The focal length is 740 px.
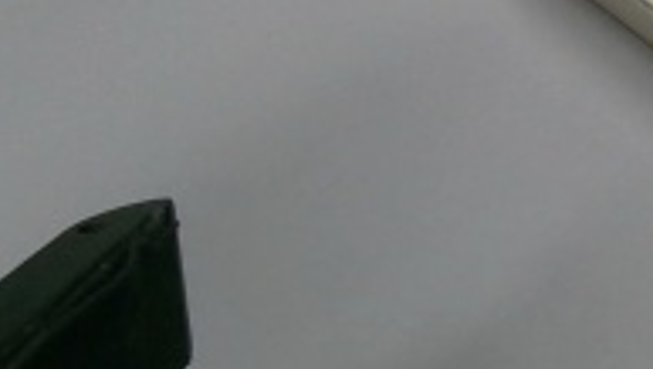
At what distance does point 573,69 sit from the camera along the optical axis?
195 mm

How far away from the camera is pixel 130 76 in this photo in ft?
0.698

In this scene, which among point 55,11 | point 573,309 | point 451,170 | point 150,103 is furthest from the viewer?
point 55,11

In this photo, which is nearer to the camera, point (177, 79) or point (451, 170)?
point (451, 170)

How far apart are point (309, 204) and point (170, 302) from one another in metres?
0.093

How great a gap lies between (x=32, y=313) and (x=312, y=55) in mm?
149

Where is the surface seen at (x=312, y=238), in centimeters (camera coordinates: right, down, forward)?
(-0.3, 1.3, 17.6)

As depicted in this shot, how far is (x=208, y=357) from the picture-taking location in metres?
0.163

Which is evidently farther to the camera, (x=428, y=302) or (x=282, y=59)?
(x=282, y=59)

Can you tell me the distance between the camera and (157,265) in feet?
0.283

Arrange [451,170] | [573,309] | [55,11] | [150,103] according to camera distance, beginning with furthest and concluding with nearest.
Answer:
[55,11], [150,103], [451,170], [573,309]

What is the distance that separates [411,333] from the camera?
159 millimetres

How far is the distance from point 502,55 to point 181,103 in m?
0.088

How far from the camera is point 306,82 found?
0.669ft

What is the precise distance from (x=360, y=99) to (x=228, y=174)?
0.040m

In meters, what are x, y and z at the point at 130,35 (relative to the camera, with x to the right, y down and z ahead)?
(-0.055, -0.043, 0.222)

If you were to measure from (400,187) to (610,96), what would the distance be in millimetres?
63

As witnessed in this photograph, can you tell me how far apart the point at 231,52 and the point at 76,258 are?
14.1 cm

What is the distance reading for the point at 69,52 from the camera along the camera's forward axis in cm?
22.1

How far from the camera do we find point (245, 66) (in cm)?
21.0

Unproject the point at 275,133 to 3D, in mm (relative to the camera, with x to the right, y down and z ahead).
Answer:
(-12, -13, 195)

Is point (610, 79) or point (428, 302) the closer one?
point (428, 302)

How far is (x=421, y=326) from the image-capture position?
0.524 ft
